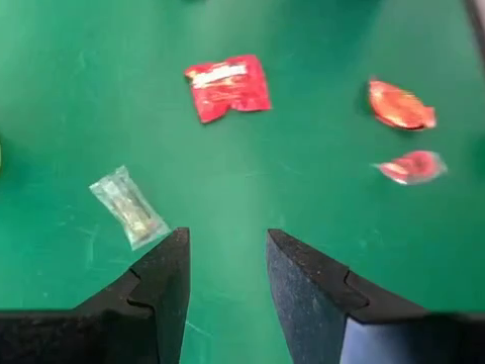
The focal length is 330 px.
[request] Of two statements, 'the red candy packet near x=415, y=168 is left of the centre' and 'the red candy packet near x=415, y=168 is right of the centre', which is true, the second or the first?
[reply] the second
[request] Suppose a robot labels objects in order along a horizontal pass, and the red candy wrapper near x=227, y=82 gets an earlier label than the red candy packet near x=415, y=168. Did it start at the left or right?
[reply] left
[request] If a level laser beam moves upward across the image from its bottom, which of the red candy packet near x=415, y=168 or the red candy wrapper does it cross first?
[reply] the red candy packet
